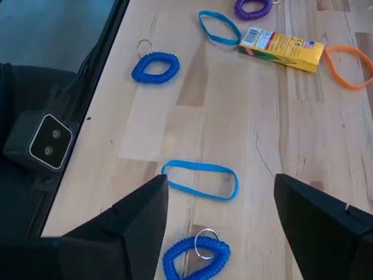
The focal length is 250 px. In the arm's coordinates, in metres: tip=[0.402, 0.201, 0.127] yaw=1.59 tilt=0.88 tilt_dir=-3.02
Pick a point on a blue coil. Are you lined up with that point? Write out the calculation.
Blue coil: at (197, 257)
Going straight down, the gripper lands at: (231, 233)
Gap right in the picture ≈ -0.029 m
Gap up in the picture ≈ -0.019 m
Picture right, in the arm's axes = (cos(yaw), sin(yaw)) = (cos(1.59), sin(1.59)) = (-0.019, 1.000)
Picture up, in the arm's axes = (-sin(yaw), cos(yaw)) = (-1.000, -0.019)
Move = gap right × picture right + gap up × picture up = -0.029 × (-0.019, 1.000) + (-0.019) × (-1.000, -0.019) = (0.020, -0.029) m
New position = tip + move = (0.402, 0.201) + (0.020, -0.029) = (0.422, 0.172) m
Length of the move = √(0.020² + (-0.029)²) = 0.035 m
Lined up (within 0.02 m)? 0.035 ≥ 0.02, so no
